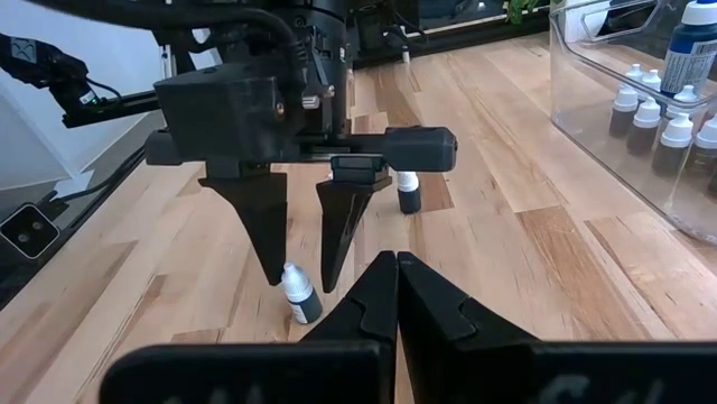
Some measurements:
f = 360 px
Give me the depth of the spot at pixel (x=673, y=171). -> Roughly 11.0 inches
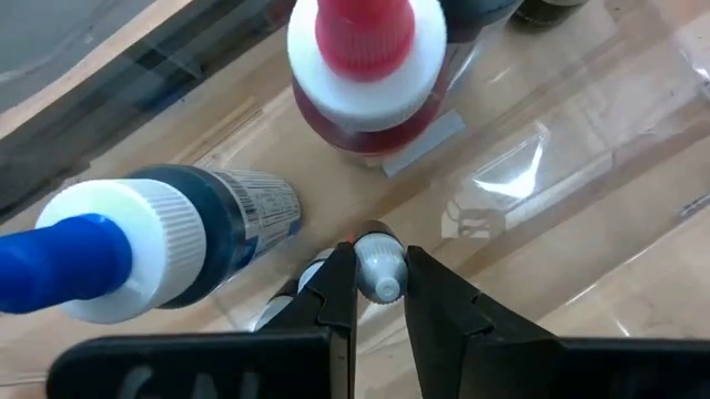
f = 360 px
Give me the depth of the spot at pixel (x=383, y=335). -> Roughly 6.4 inches
